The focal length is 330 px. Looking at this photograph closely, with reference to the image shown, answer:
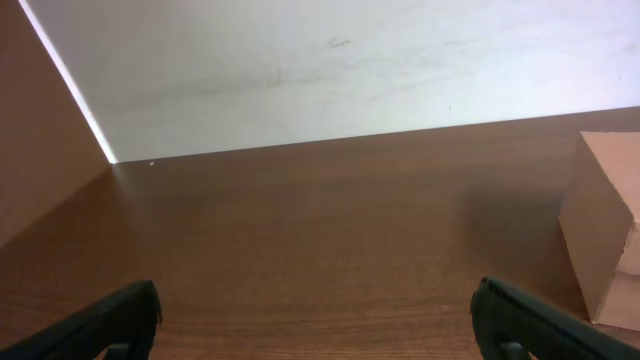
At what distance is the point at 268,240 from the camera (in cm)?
39.2

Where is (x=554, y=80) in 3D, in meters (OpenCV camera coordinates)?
(0.394, -0.169, 0.542)

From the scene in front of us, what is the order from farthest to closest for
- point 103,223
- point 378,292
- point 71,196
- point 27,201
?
1. point 71,196
2. point 27,201
3. point 103,223
4. point 378,292

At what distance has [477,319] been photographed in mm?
93

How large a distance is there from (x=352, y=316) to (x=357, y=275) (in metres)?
0.05

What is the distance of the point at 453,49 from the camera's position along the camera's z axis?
534mm

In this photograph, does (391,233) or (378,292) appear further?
(391,233)

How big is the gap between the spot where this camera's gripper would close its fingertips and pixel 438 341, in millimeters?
203

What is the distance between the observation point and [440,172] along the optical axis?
0.47 meters

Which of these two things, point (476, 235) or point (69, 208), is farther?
point (69, 208)

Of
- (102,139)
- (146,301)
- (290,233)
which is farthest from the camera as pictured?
(102,139)

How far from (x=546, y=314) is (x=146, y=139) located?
2.427ft

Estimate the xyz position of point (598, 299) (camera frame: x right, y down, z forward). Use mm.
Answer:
(209, 89, 242)

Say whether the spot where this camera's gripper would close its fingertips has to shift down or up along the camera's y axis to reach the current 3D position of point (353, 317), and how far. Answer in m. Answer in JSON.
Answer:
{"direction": "down", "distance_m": 0.085}

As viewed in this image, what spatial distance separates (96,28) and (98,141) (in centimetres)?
22.5

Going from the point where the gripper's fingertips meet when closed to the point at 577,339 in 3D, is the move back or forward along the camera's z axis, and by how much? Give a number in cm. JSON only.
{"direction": "back", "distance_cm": 3.6}

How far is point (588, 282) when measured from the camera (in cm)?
25.8

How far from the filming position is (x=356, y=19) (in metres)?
0.53

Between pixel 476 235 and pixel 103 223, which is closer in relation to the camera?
pixel 476 235

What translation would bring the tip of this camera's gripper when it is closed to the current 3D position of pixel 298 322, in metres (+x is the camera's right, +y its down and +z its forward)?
(-0.019, 0.091, 0.190)

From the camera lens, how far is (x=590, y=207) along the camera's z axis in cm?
26.8

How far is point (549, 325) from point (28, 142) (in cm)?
73.1

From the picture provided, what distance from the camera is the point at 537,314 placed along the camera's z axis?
0.226 ft

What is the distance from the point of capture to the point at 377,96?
1.918ft

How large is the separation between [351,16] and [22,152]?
0.59 m

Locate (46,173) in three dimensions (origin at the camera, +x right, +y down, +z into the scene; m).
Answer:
(-0.485, -0.013, 0.567)

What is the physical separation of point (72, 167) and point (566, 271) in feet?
2.55
